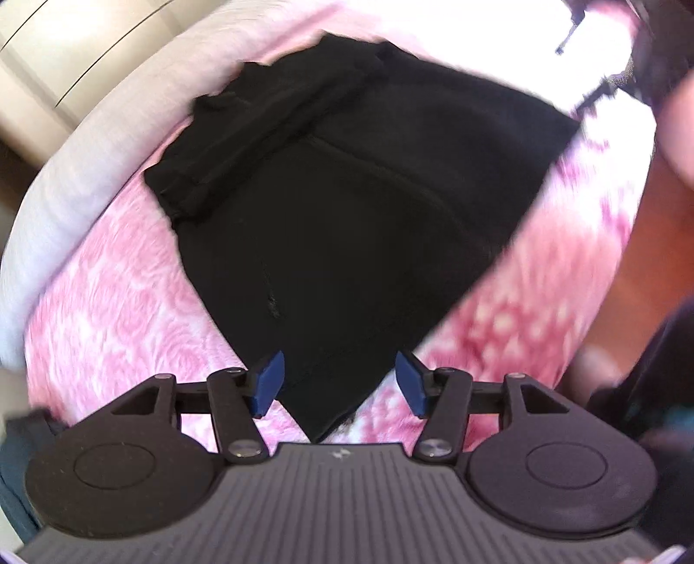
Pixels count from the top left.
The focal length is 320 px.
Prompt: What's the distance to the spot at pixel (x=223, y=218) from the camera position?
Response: 17.5 inches

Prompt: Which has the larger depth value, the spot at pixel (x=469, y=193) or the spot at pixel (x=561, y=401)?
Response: the spot at pixel (x=469, y=193)

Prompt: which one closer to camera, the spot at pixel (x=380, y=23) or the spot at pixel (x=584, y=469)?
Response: the spot at pixel (x=584, y=469)

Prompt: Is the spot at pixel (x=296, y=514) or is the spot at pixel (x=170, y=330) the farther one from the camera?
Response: the spot at pixel (x=170, y=330)

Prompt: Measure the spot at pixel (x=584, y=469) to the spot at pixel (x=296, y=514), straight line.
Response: 2.3 inches

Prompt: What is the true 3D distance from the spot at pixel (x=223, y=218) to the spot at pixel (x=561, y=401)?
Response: 18.2 inches

